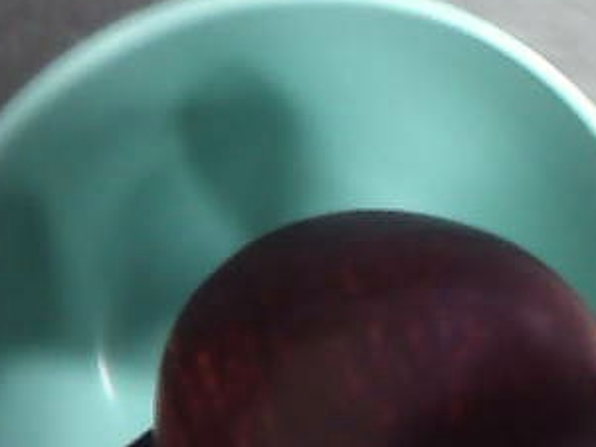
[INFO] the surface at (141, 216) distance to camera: 176 mm.
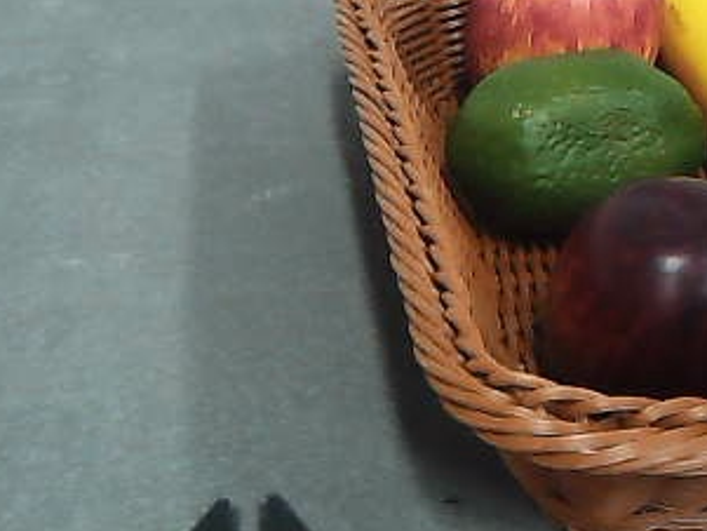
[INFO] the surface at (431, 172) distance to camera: 336 mm.
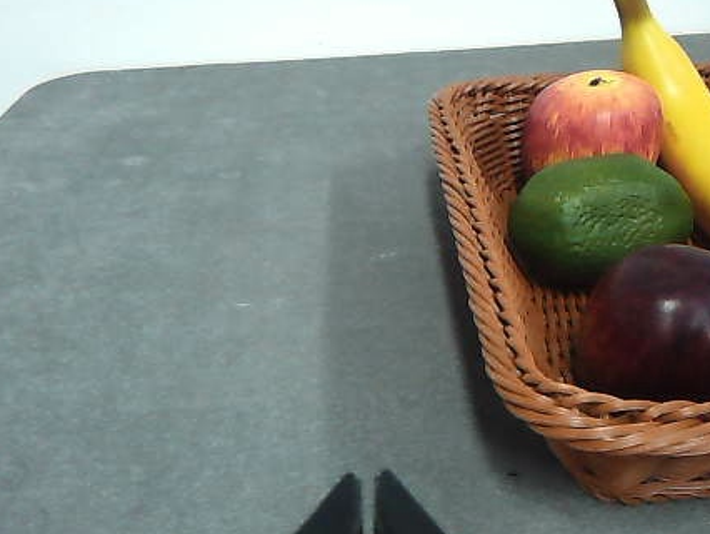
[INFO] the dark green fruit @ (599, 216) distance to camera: 319 mm.
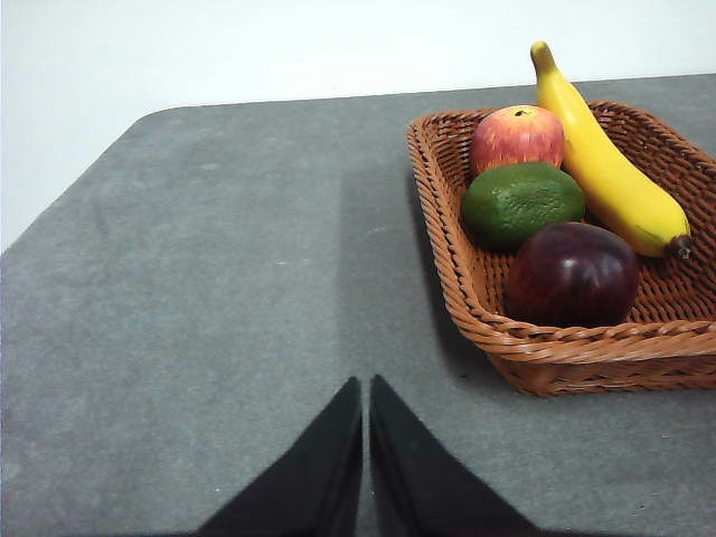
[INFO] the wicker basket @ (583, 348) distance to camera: 206 mm.
